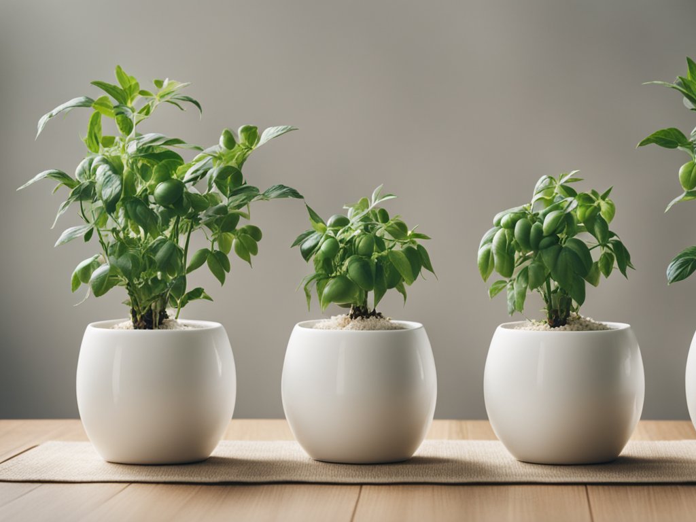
- the round pot at pixel (154, 392) width: 139 mm.
- the white ceramic pot at pixel (563, 393) - width: 139 mm.
- the green plant at pixel (156, 200) width across: 228 mm.
- camera depth of the green plant at pixel (156, 200): 1131 mm.
